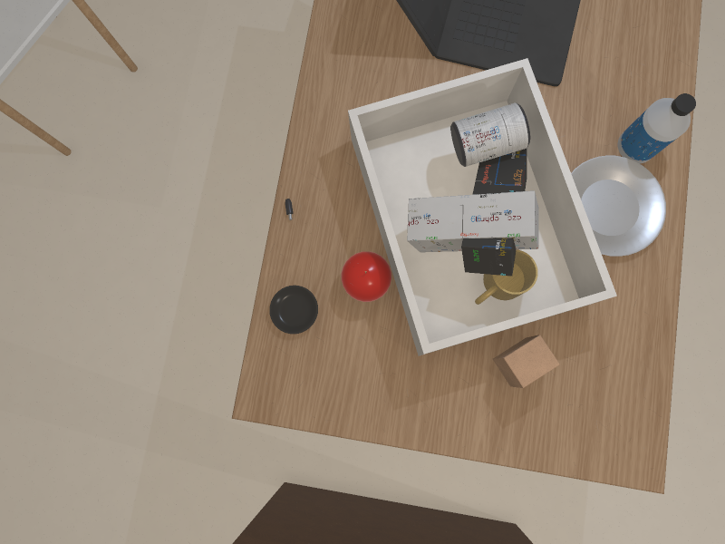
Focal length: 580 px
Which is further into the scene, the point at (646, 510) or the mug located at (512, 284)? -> the point at (646, 510)
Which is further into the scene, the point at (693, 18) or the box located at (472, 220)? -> the point at (693, 18)
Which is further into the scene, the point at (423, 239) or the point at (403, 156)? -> the point at (403, 156)
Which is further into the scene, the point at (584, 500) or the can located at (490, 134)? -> the point at (584, 500)
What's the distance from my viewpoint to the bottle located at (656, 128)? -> 90.1 cm
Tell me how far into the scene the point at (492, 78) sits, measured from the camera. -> 93.3 cm
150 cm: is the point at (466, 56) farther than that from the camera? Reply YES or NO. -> NO
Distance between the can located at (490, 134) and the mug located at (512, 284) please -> 25.4 cm
